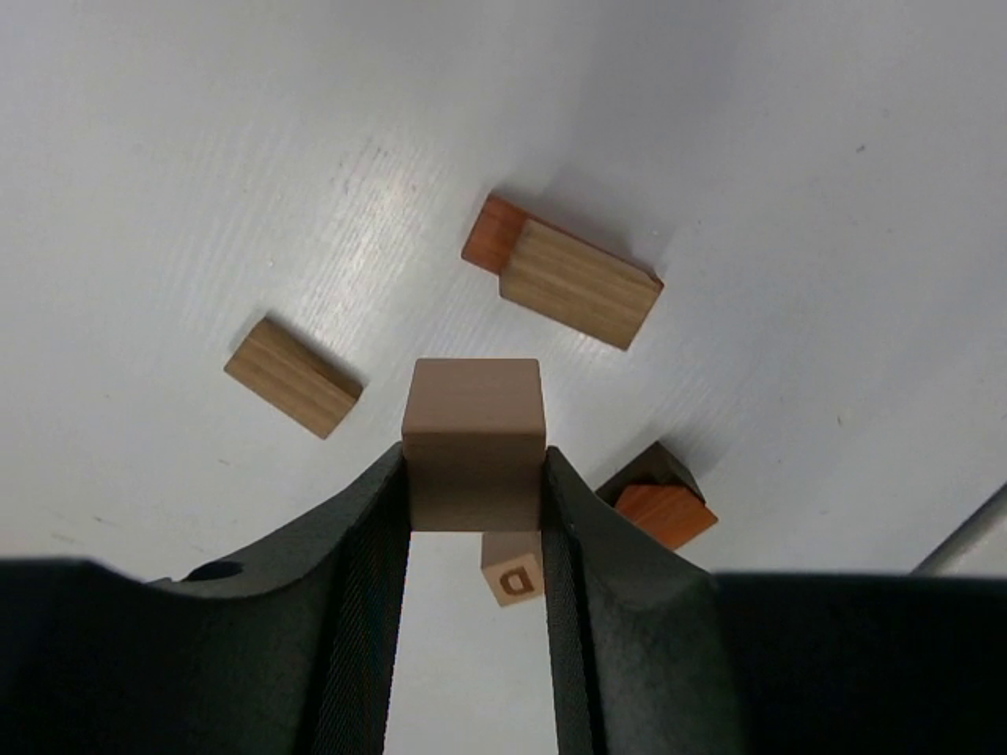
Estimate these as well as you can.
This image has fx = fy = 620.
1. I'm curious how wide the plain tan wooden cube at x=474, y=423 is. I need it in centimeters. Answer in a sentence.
I'd put it at 3.0 centimetres.
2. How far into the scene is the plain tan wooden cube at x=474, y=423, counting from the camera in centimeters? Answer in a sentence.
Its depth is about 13.0 centimetres.
